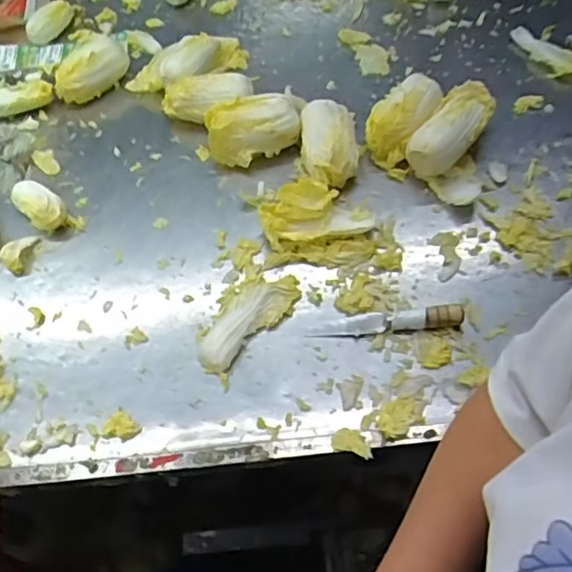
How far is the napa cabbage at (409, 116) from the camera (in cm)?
90.0
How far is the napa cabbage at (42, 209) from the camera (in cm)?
88.1
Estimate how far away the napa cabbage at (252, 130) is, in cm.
91.2
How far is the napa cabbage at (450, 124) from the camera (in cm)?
87.0
